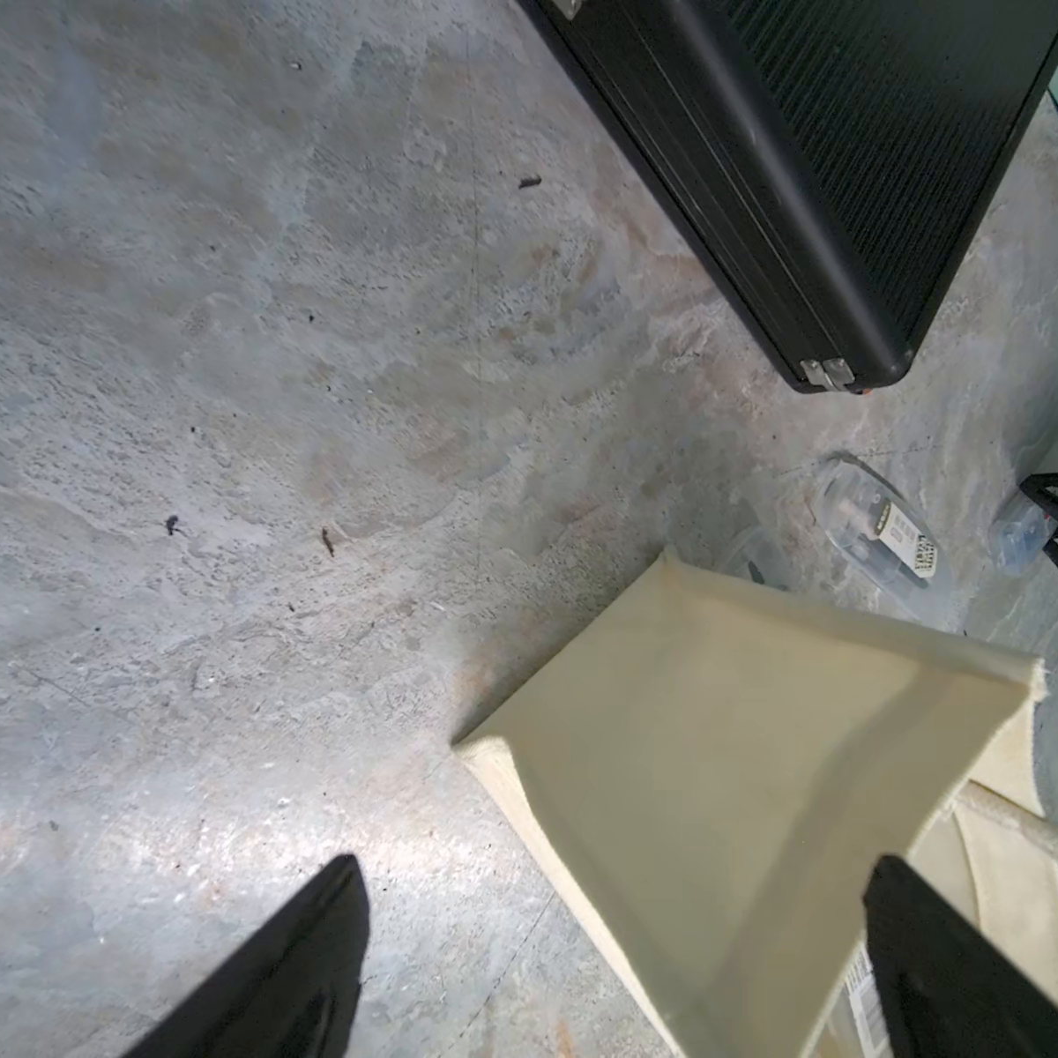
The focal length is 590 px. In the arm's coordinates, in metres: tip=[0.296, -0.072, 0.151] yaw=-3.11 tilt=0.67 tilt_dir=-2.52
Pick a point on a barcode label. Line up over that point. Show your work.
Barcode label: pixel (899, 534)
Spot straight below the gripper: (394, 647)
Gap right in the image ≈ 0.288 m
Gap up in the image ≈ 0.022 m
Image right, in the arm's axes = (cos(yaw), sin(yaw)) = (cos(-3.11), sin(-3.11)) = (-1.000, -0.032)
Image up, in the arm's axes = (-sin(yaw), cos(yaw)) = (0.032, -1.000)
Move = gap right * image right + gap up * image up = 0.288 * (-1.000, -0.032) + 0.022 * (0.032, -1.000) = (-0.287, -0.031) m
New position = tip + move = (0.296, -0.072) + (-0.287, -0.031) = (0.009, -0.103) m
Distance to move = sqrt((-0.287)^2 + (-0.031)^2) = 0.289 m
Lined up to begin with (within 0.02 m)? 0.289 >= 0.02, so no
